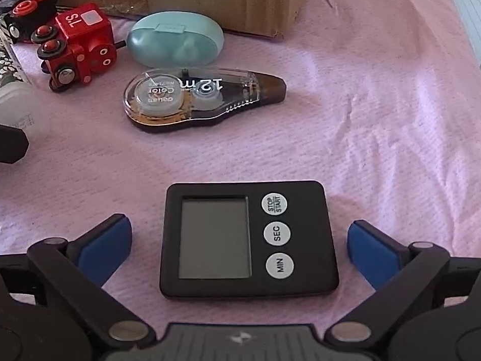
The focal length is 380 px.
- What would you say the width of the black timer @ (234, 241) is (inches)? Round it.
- 3 in
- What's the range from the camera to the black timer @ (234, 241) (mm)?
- 146 mm
